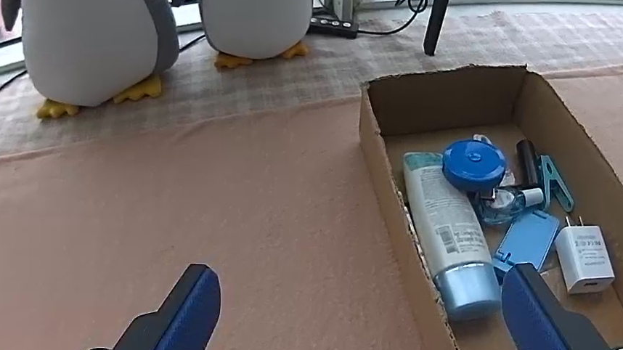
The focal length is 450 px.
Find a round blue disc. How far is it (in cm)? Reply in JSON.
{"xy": [470, 165], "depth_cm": 32.1}
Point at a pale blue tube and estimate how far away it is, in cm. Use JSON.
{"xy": [446, 218], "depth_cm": 29.8}
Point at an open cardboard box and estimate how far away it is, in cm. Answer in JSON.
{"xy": [588, 176], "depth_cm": 32.4}
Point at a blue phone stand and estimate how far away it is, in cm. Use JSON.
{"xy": [527, 238], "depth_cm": 31.9}
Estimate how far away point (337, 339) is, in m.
0.269
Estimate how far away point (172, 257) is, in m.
0.300
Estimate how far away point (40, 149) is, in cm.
36.5
